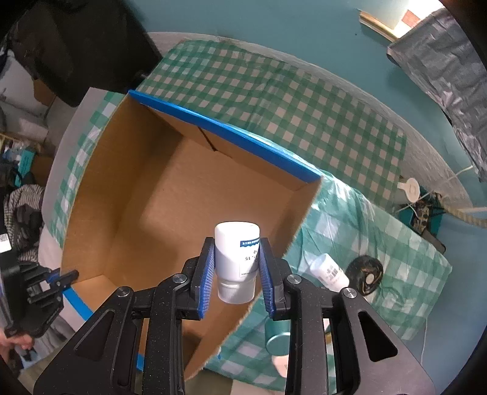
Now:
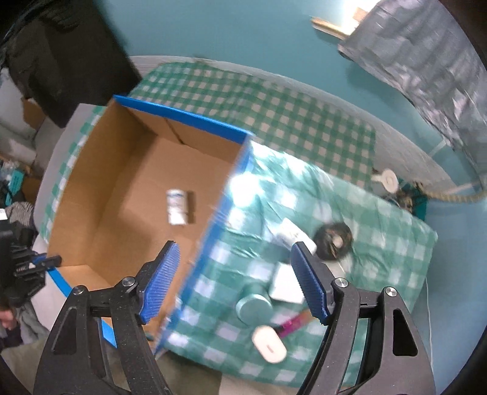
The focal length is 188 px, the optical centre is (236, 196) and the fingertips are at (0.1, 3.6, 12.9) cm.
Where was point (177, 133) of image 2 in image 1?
[211, 141]
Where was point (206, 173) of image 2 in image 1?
[244, 189]
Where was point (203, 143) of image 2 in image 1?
[243, 158]
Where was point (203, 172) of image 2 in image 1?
[240, 187]
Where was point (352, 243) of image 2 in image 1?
[381, 279]
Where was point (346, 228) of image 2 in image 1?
[379, 264]
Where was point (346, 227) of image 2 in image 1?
[380, 264]
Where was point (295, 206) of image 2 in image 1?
[334, 237]
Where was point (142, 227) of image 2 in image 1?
[167, 238]
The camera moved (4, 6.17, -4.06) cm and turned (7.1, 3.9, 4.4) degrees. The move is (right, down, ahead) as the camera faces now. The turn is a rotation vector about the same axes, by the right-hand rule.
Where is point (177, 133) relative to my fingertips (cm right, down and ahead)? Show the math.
In image 1: (211, 141)
Lens distortion: too large to triangulate
Estimated depth ≈ 26.9 cm
Right of the camera ≈ -9.0 cm
Down from the camera ≈ -9.7 cm
Offset = (right, down, depth) - fingertips = (-9.0, -9.7, 26.9) - (0.1, 3.6, 12.9) = (-9.1, -13.3, 14.0) cm
If I closed now, would that point be between the fingertips? no
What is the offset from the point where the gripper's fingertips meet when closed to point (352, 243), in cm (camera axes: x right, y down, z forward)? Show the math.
In image 1: (381, 279)
Lens distortion: too large to triangulate
Estimated depth ≈ 25.6 cm
Right of the camera ≈ 19.0 cm
Down from the camera ≈ 7.7 cm
Offset = (right, down, depth) - fingertips = (19.0, 7.7, 25.6) - (0.1, 3.6, 12.9) = (18.9, 4.1, 12.7) cm
If I closed now, would that point be between the fingertips? no
